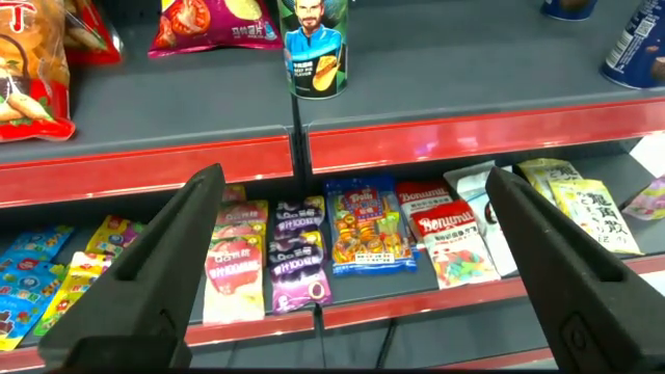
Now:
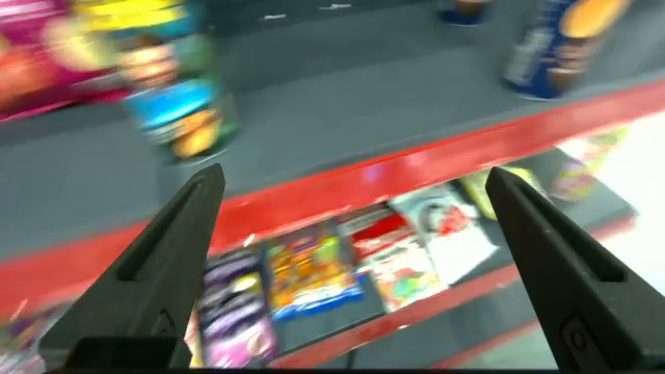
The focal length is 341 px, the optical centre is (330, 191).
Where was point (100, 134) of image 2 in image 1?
[238, 72]
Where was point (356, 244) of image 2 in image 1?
[418, 222]
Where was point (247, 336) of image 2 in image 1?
[308, 282]
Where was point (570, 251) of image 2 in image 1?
on the gripper
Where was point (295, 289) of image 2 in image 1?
[357, 250]
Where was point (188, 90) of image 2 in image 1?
[325, 35]
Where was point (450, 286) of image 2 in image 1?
[502, 277]
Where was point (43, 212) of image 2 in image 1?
[201, 118]
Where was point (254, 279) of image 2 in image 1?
[317, 237]
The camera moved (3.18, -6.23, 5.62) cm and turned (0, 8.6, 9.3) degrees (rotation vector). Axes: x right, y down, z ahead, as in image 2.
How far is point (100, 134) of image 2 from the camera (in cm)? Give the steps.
Match in image 1: (238, 72)
Lens distortion: small
Corrected for the turn = (238, 72) rotated by (0, -8.6, -9.3) degrees = (161, 87)
Shift in x = 161 - 100 = 61 px
Pixels from centre = 161 - 330 = -169 px
Depth = (focal length × move right - pixels from centre × move ahead) / shift = (341 × 3.18 - (-169) × 5.62) / 61 = (1084.38 - (-949.78)) / 61 = 2034.16 / 61 = 33.3 cm
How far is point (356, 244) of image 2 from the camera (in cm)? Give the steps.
Match in image 1: (418, 222)
Lens distortion: small
Corrected for the turn = (418, 222) rotated by (0, -8.6, -9.3) degrees = (369, 211)
Shift in y = 211 - 244 = -33 px
Pixels from centre = 211 - 191 = 20 px
Depth = (focal length × move down - pixels from centre × move ahead) / shift = (341 × (-6.23) - 20 × 5.62) / (-33) = (-2124.43 - 112.4) / (-33) = -2236.83 / (-33) = 67.8 cm
